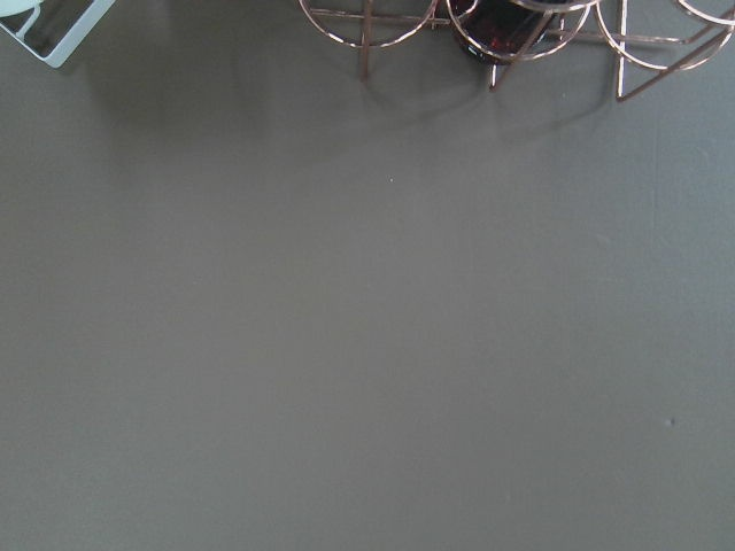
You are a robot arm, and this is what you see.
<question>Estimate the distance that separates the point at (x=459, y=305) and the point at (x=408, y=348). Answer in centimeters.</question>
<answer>4.6 cm.</answer>
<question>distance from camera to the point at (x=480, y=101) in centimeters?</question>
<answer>36.9 cm.</answer>
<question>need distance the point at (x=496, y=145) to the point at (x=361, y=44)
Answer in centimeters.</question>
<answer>11.6 cm.</answer>
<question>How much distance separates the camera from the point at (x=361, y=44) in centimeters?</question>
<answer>36.7 cm.</answer>
